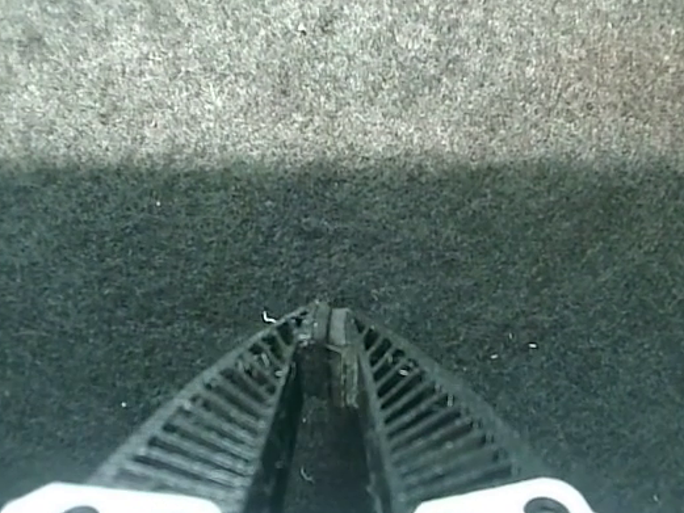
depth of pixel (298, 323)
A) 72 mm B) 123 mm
B)
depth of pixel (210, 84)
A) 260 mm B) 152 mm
B)
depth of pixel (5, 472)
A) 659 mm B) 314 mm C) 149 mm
C)
